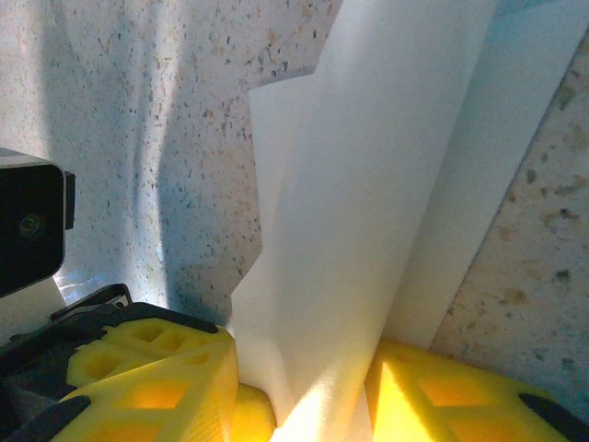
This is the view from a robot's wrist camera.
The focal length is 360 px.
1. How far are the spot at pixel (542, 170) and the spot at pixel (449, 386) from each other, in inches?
Best guess: 1.7 inches.
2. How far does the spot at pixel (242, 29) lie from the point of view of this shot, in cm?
That's 10.8 centimetres.
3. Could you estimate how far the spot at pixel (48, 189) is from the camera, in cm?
That's 12.1 centimetres.
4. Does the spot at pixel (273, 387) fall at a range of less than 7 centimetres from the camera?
Nope
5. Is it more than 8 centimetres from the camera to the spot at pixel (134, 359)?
Yep
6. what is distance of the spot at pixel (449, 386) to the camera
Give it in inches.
Looks like 2.8 inches.
